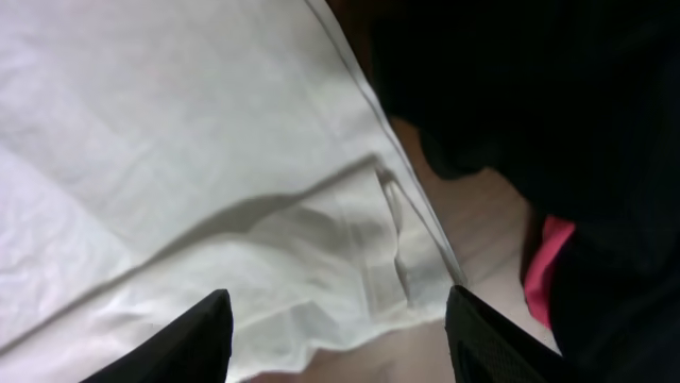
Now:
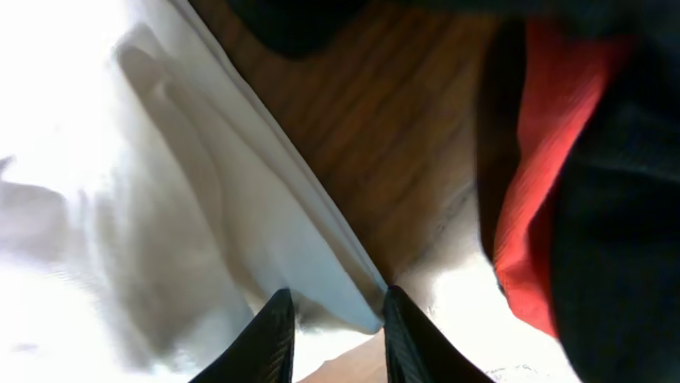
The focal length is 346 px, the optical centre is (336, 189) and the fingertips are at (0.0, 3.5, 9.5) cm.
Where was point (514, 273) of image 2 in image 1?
[533, 295]
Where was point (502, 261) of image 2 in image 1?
[528, 287]
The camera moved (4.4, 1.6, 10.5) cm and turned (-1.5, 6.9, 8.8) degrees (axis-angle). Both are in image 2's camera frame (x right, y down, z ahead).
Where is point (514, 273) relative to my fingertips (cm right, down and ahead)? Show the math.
In image 1: (533, 295)
Lens distortion: small, but the shift is too small to rely on once the turn is undone
Depth by eye ~ 8.4 cm
Right of the camera = (x - centre x) * depth / focal length = (514 - 336) * 8.4 / 346 = 4.3 cm
Down from the camera = (y - centre y) * depth / focal length = (273 - 189) * 8.4 / 346 = 2.0 cm
From the fingertips = (right, down, depth) - fingertips = (4.3, 2.0, 8.4) - (0.0, 3.5, 9.5) = (4.3, -1.5, -1.1) cm
Between the fingers? maybe
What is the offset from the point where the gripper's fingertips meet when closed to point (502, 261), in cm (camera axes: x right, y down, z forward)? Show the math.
In image 1: (528, 287)
Lens distortion: small, but the shift is too small to rely on once the turn is undone
Depth by eye ~ 8.4 cm
Right of the camera = (x - centre x) * depth / focal length = (502 - 336) * 8.4 / 346 = 4.0 cm
Down from the camera = (y - centre y) * depth / focal length = (261 - 189) * 8.4 / 346 = 1.7 cm
From the fingertips = (right, down, depth) - fingertips = (4.0, 1.7, 8.4) - (0.0, 3.5, 9.5) = (4.0, -1.8, -1.1) cm
Between the fingers? no
